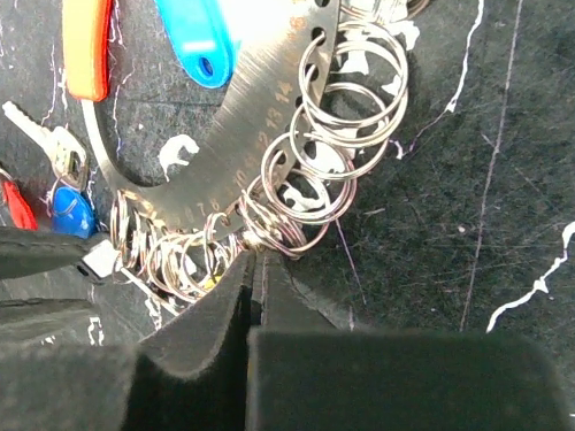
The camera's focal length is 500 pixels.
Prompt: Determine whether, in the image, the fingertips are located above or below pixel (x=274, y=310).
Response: above

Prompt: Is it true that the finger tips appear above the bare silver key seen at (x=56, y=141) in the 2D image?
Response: no

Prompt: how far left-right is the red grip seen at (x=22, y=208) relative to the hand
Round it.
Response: 11 cm to the left

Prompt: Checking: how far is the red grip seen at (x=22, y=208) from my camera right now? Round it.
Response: 23 cm

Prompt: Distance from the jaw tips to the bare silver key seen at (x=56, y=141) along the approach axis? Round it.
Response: 6 cm

